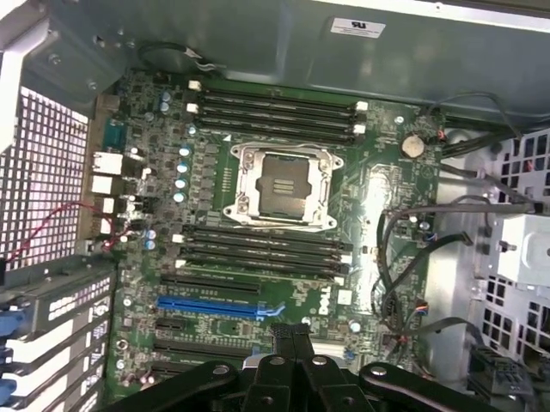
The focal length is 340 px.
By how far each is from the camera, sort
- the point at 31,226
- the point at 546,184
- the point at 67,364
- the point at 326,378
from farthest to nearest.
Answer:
1. the point at 546,184
2. the point at 67,364
3. the point at 31,226
4. the point at 326,378

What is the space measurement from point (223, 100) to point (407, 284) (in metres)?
0.24

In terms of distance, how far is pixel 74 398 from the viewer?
26.2 cm

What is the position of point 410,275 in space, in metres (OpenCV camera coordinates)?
(0.127, 0.061, 0.315)

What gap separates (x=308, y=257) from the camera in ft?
1.02

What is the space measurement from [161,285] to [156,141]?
13.4 centimetres

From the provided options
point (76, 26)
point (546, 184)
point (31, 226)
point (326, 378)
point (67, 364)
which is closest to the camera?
point (326, 378)

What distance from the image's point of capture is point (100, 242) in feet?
1.00

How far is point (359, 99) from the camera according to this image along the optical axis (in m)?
0.31

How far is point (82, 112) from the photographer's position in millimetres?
263

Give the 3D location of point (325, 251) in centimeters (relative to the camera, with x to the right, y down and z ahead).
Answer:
(4.7, 3.8, 31.2)

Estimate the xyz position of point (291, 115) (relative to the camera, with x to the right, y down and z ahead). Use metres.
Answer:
(0.016, -0.087, 0.311)

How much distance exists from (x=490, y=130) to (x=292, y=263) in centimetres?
23.8

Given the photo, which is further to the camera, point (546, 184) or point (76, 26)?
point (546, 184)

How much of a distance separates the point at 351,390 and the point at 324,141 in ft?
0.83

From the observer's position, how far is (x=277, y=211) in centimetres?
31.2

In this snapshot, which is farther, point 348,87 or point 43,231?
point 348,87

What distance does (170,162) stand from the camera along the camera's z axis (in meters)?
0.31

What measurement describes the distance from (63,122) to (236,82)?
0.486ft

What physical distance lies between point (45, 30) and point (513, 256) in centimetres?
32.1

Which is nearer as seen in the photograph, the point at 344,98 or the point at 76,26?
the point at 76,26

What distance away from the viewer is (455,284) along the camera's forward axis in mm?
336

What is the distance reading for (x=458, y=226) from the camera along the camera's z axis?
1.083 feet
